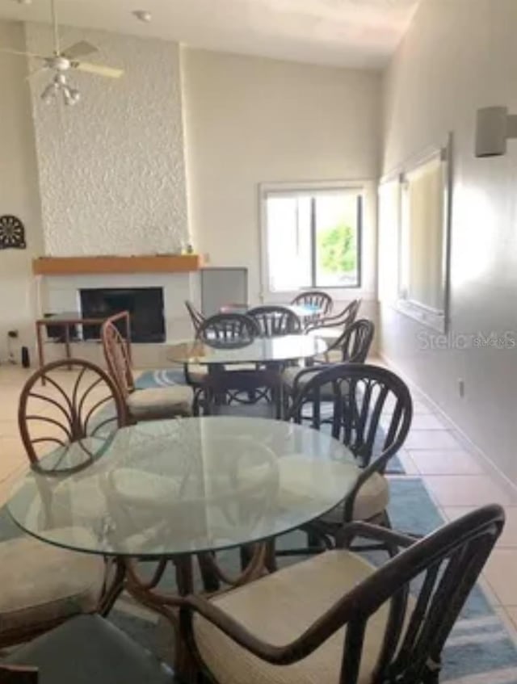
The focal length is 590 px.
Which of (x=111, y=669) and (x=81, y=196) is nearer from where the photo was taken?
(x=111, y=669)

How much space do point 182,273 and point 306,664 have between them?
19.7 ft

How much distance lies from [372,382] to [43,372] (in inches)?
54.4

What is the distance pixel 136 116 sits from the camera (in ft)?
22.2

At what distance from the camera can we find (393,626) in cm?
111

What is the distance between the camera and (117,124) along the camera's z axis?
22.2 feet

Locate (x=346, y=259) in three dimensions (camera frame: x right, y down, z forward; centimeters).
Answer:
(107, -100, 718)

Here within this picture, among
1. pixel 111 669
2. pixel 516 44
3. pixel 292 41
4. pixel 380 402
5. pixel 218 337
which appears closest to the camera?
pixel 111 669

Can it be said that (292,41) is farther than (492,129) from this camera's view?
Yes

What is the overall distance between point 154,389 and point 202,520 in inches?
91.6

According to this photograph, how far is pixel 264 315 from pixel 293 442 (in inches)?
108

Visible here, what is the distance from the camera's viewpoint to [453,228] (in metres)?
4.03

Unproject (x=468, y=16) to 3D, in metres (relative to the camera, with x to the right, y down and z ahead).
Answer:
(1.29, -1.99, 3.63)

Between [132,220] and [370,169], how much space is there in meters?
2.84

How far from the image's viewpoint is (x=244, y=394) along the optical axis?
5012 mm

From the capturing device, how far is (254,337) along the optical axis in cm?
429

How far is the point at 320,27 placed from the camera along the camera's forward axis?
5.47 metres

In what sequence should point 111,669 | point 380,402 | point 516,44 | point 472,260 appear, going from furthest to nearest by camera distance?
point 472,260 > point 516,44 > point 380,402 > point 111,669

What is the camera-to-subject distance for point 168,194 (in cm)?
687

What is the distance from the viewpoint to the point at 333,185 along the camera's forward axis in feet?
22.8

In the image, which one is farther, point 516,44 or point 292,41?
point 292,41

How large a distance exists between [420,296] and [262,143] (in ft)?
9.81

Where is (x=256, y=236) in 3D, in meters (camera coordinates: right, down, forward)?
(-0.02, -1.26, 7.06)
